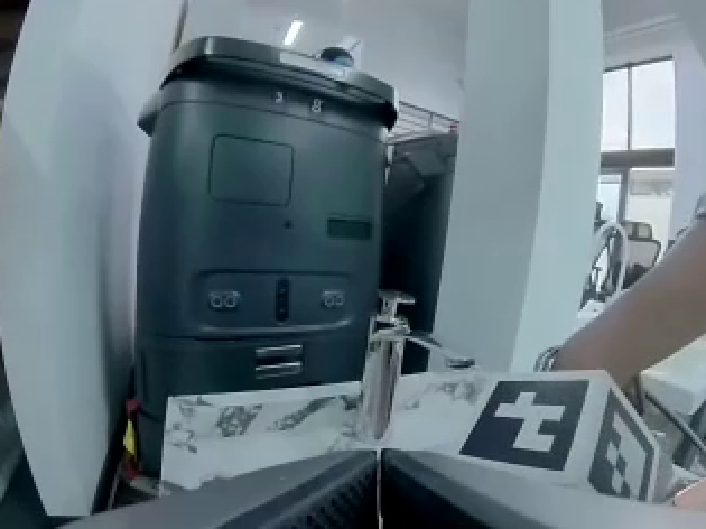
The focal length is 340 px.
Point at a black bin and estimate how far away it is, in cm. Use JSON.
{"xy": [263, 214], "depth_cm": 64.1}
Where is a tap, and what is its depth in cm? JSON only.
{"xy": [384, 370], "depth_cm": 36.2}
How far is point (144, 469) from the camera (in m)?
0.644
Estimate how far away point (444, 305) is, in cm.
79.9
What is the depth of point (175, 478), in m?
0.217
